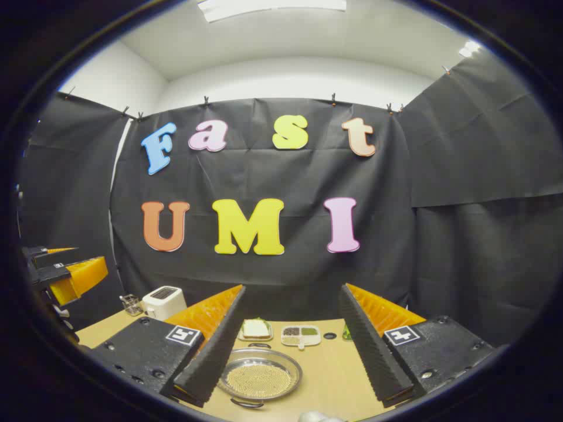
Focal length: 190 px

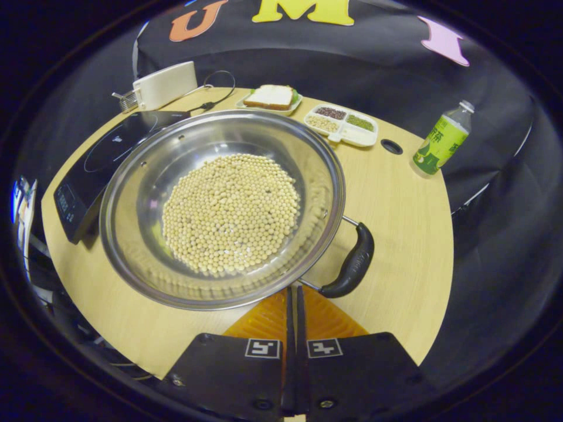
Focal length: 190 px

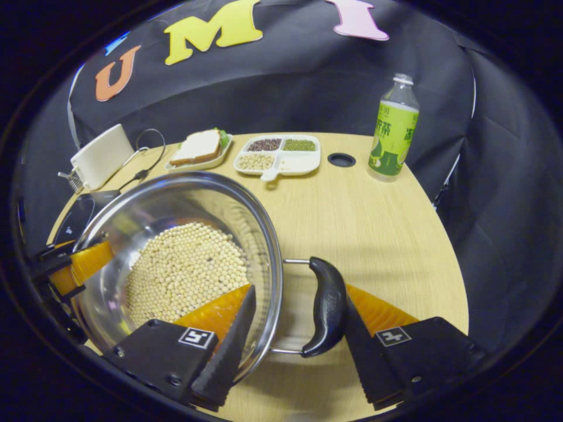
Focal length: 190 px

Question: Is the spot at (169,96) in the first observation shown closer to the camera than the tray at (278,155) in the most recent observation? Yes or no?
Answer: no

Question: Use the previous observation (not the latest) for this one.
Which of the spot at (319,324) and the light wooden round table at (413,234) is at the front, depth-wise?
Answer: spot at (319,324)

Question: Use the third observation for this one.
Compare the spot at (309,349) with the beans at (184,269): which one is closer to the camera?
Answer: spot at (309,349)

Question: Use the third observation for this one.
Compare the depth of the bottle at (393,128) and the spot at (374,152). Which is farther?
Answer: spot at (374,152)

